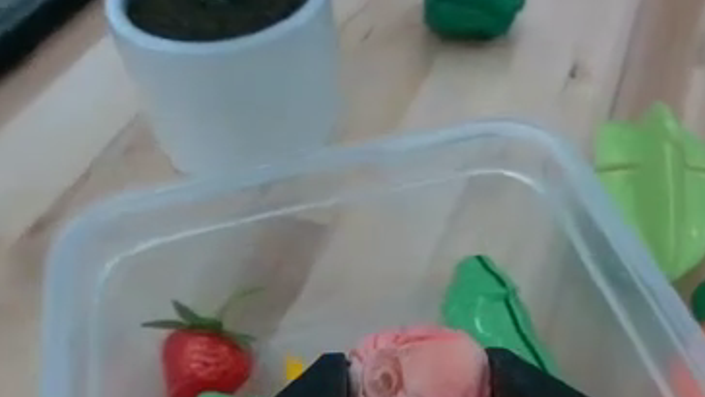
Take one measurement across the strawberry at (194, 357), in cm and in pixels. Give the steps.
Physical span ≈ 3.0 cm
Opposite edges: (163, 368), (250, 339)
Span in pixels = √((250 − 163)² + (368 − 339)²) = 92 px
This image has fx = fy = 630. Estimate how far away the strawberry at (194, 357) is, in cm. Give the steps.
Distance from the camera = focal length × physical span / span in pixels = 630 × 3.0 / 92 = 20.5 cm
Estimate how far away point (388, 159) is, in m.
0.206
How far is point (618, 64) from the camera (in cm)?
33.9
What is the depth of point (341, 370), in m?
0.098
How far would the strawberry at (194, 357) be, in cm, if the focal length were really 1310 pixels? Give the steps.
Distance from the camera = focal length × physical span / span in pixels = 1310 × 3.0 / 92 = 42.7 cm
